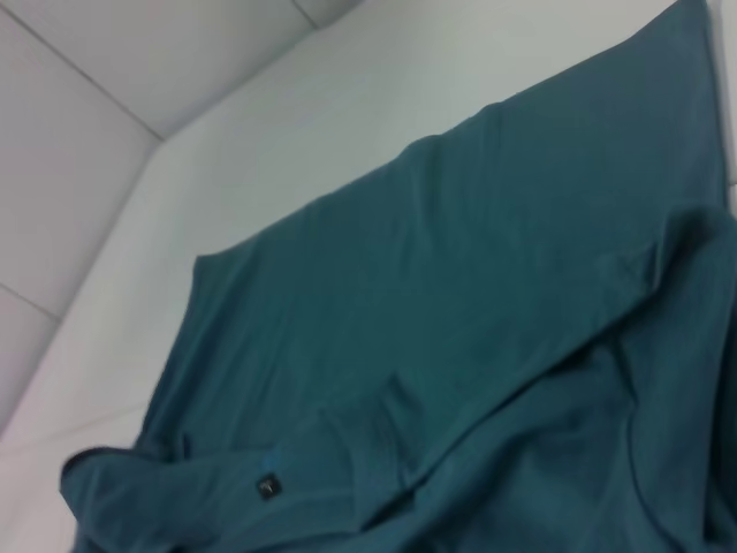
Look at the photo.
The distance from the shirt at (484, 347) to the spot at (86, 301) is 0.769 meters.
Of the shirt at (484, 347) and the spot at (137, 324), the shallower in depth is the shirt at (484, 347).
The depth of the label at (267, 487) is 0.462 meters.
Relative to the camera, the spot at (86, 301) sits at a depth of 1.007 meters.
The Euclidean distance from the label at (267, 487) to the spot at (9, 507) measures 0.454 meters.
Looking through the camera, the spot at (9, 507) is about 0.760 meters away.
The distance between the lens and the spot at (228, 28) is 1.048 meters.
